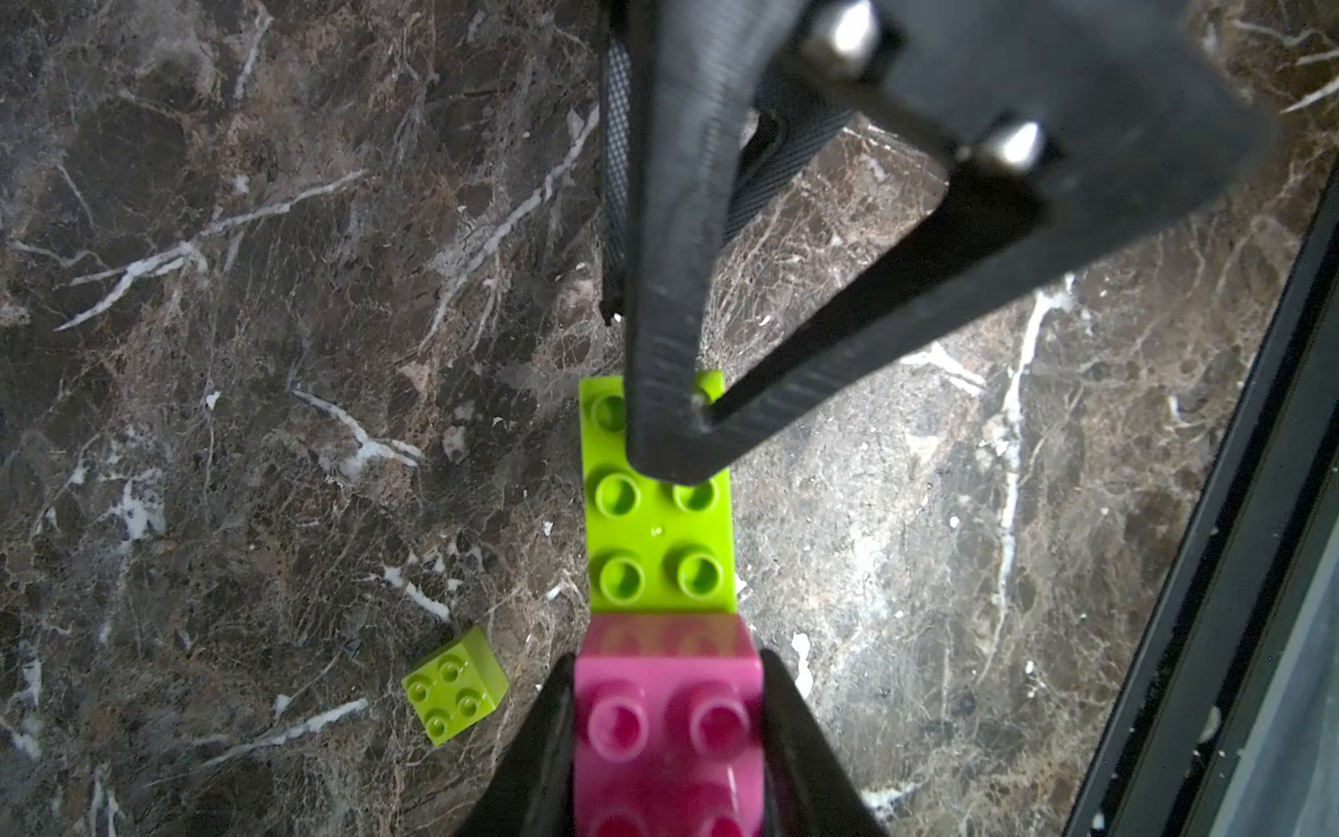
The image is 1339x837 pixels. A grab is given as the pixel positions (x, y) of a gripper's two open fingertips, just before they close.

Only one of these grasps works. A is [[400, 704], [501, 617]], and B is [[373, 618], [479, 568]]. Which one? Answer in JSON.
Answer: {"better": "A", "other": "misses"}

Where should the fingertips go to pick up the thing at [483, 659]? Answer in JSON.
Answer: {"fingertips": [[429, 757], [494, 598]]}

